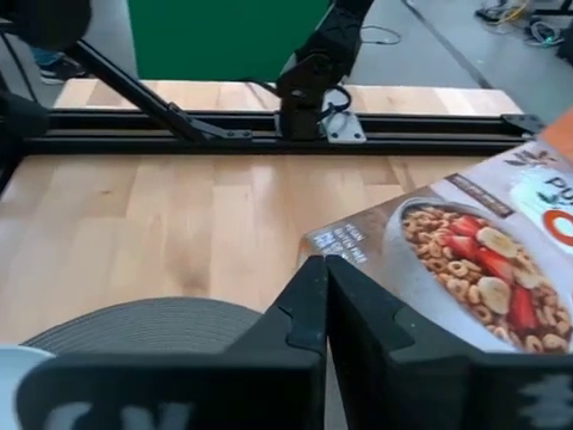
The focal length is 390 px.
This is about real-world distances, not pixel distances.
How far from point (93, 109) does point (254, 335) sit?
0.54m

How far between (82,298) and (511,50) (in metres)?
3.51

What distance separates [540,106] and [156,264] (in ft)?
9.07

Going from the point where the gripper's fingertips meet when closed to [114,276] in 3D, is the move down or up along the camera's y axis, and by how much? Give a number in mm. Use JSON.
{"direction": "down", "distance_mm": 42}

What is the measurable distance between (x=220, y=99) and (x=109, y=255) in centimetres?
30.8

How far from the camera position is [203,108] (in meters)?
0.57

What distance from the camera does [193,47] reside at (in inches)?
58.30

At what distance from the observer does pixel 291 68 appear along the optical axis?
44.3cm

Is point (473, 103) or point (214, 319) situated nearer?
point (214, 319)

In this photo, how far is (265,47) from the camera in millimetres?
1515

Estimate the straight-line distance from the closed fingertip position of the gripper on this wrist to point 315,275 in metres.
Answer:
0.02

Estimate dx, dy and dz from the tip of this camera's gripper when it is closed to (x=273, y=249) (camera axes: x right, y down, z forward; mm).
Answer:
(-23, 18, 302)

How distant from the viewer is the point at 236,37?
147.1cm

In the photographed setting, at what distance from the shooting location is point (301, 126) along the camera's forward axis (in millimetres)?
497

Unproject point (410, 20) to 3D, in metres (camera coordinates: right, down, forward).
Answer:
(1.021, -1.605, 3.181)

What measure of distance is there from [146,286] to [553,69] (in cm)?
340.8

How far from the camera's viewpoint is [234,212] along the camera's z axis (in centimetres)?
44.2

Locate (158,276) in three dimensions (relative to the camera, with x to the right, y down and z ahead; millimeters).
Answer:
(-124, 59, 375)

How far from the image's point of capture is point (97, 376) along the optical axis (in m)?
0.03

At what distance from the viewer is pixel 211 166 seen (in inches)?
19.36

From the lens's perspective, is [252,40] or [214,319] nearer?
[214,319]

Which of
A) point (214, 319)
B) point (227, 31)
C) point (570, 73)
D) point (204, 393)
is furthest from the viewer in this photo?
point (570, 73)

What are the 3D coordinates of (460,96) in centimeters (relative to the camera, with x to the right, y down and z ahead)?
(30.1, -20.6, 67.0)

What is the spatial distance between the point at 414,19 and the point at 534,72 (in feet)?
3.39

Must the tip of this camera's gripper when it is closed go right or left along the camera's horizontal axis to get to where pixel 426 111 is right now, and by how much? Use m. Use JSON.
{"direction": "right", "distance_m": 0.217}

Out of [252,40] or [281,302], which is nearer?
[281,302]

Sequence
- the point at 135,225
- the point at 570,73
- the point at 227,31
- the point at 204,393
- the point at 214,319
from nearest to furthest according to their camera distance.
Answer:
the point at 204,393 < the point at 214,319 < the point at 135,225 < the point at 227,31 < the point at 570,73
